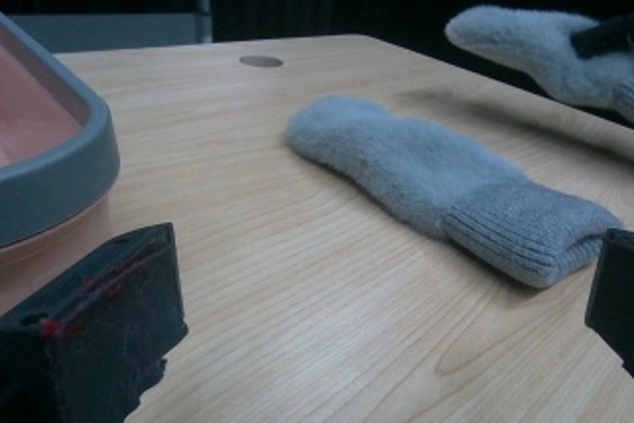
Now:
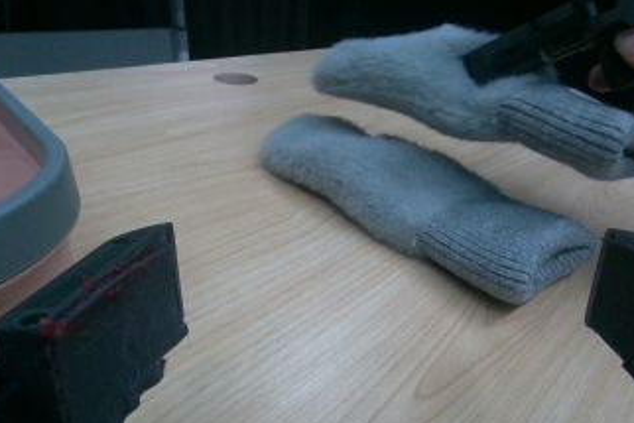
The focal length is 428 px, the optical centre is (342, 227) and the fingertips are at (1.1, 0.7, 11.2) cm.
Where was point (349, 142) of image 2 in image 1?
[375, 124]
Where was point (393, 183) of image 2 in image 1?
[418, 165]
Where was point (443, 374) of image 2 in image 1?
[465, 352]
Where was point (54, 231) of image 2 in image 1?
[91, 188]
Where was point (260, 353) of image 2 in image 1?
[284, 323]
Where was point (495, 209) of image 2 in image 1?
[521, 193]
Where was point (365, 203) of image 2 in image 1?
[389, 183]
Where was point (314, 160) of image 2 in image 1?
[339, 140]
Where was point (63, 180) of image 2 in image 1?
[105, 138]
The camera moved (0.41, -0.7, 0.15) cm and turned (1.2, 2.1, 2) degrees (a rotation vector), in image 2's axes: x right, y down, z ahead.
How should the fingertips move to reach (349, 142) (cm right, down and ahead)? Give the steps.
Match in image 1: (375, 124)
Lens distortion: small
With the camera's turn undone = (375, 124) rotated by (-1.2, -2.1, -2) degrees = (356, 133)
Parallax in y = 133 − 142 = -9 px, too small to triangulate
Depth ≈ 27.5 cm
Right of the camera = (x − centre x) × depth ÷ focal length = (349 − 342) × 27.5 ÷ 428 = 0.4 cm
Down from the camera = (y − centre y) × depth ÷ focal length = (142 − 227) × 27.5 ÷ 428 = -5.5 cm
Offset = (right, down, depth) − fingertips = (0.4, -5.5, 27.5) − (1.1, 0.7, 11.2) = (-0.7, -6.2, 16.3) cm
Would closing now pinch that exact spot? no
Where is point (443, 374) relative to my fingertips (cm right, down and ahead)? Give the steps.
Match in image 1: (465, 352)
Lens distortion: small
With the camera's turn undone = (465, 352) rotated by (-1.2, -2.1, -2) degrees = (453, 356)
Parallax in y = 356 − 374 = -18 px
Pixels from centre = 356 − 227 = 129 px
Depth = (focal length × move down − pixels from centre × move ahead) ÷ parallax = (428 × (-0.7) − 129 × 0.15) ÷ (-18) = (-299.6 − 19.35) ÷ (-18) = -318.95 ÷ (-18) = 17.7 cm
Right of the camera = (x − centre x) × depth ÷ focal length = (443 − 342) × 17.7 ÷ 428 = 4.2 cm
Down from the camera = (y − centre y) × depth ÷ focal length = (374 − 227) × 17.7 ÷ 428 = 6.1 cm
Offset = (right, down, depth) − fingertips = (4.2, 6.1, 17.7) − (1.1, 0.7, 11.2) = (3.1, 5.4, 6.5) cm
Would closing now pinch that exact spot? no
